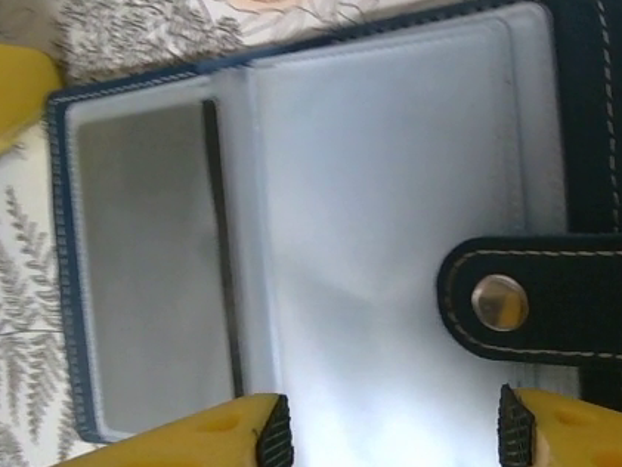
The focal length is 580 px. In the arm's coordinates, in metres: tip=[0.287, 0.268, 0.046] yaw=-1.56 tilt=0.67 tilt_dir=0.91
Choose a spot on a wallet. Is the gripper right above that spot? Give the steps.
Wallet: at (376, 220)
Where the gripper would land: (454, 376)
Error right in the image: about -0.018 m
Error up in the image: about 0.030 m
Image right, in the arm's axes = (cos(yaw), sin(yaw)) = (cos(-1.56), sin(-1.56)) = (0.011, -1.000)
Image up, in the arm's axes = (-sin(yaw), cos(yaw)) = (1.000, 0.011)
Move = error right * image right + error up * image up = -0.018 * (0.011, -1.000) + 0.030 * (1.000, 0.011) = (0.030, 0.018) m
Goal = tip + move = (0.287, 0.268) + (0.030, 0.018) = (0.317, 0.286) m
Length of the move = sqrt(0.030^2 + 0.018^2) = 0.035 m
Lined up (within 0.02 m)? 0.035 >= 0.02, so no
